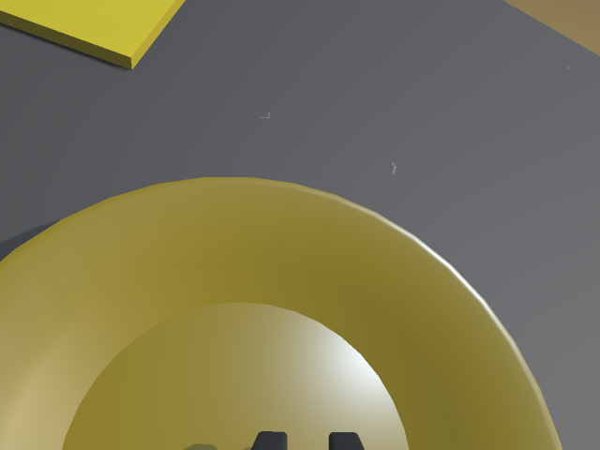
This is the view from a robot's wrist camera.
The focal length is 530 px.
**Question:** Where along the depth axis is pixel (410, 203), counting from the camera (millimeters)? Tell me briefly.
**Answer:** 237 mm, roughly.

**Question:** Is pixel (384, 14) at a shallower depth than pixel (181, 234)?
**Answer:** no

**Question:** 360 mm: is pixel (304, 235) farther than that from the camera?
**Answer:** no

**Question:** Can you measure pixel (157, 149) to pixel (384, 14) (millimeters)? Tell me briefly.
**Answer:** That's roughly 165 mm.

